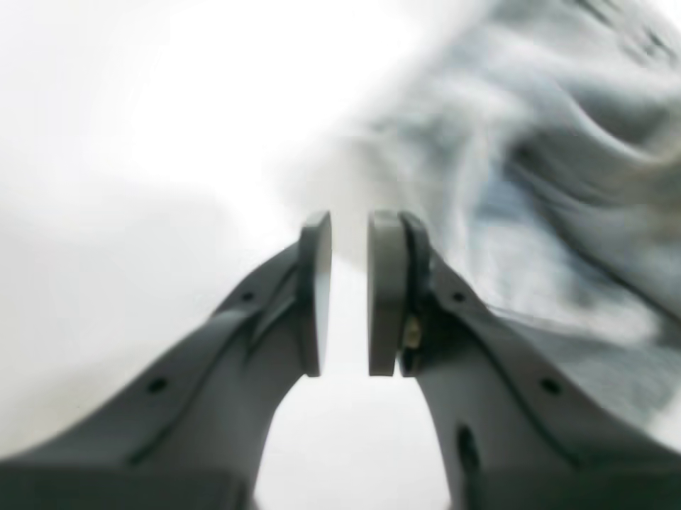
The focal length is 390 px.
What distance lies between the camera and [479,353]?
0.069 meters

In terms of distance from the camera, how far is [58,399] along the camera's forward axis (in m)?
0.179

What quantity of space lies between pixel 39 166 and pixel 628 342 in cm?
32.5

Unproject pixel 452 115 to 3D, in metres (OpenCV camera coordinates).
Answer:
(0.062, -0.077, 0.212)

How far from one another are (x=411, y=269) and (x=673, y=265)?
218mm

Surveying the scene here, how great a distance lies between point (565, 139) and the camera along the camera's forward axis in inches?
8.45

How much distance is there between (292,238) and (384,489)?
132mm

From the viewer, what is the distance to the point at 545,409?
0.055 meters

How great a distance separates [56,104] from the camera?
194 millimetres

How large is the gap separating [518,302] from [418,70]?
141 mm

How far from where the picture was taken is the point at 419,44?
219mm

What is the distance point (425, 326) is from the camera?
87 millimetres

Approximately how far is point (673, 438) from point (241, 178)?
283 mm

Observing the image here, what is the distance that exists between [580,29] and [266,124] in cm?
20.2

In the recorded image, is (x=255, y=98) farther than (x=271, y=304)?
Yes

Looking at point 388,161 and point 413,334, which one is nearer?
point 413,334

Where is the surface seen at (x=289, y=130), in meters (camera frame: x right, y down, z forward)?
(-0.026, -0.065, 0.204)

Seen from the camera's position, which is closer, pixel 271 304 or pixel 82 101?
pixel 271 304

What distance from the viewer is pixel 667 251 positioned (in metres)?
0.216

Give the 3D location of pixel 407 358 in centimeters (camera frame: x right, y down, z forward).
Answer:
(1.7, 2.7, 9.9)

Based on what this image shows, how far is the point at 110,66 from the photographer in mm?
199
